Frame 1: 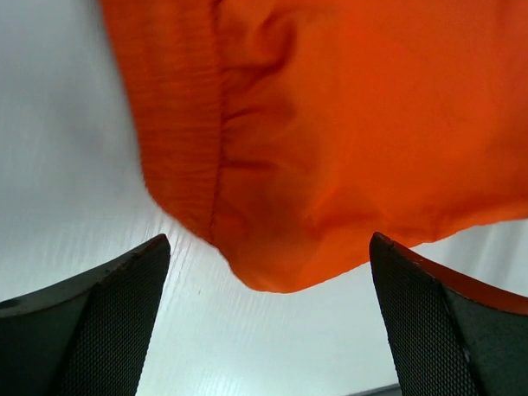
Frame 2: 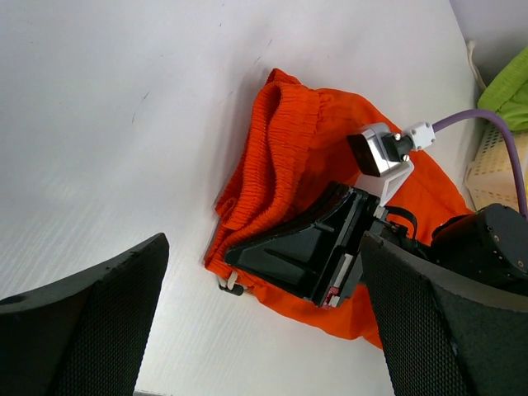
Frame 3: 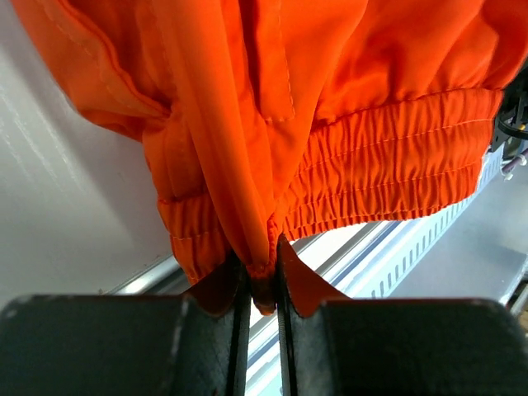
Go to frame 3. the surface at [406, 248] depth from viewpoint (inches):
11.3
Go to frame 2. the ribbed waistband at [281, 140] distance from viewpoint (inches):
10.8
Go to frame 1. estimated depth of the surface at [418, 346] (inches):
4.0
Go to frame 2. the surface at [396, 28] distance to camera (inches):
18.1
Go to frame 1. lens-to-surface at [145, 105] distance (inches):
6.3
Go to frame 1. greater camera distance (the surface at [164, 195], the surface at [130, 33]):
surface at [164, 195]
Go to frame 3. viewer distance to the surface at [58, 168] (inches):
4.1
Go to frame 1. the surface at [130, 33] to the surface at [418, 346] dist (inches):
6.5
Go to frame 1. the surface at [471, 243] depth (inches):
16.3
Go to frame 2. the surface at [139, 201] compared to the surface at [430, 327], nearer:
surface at [430, 327]
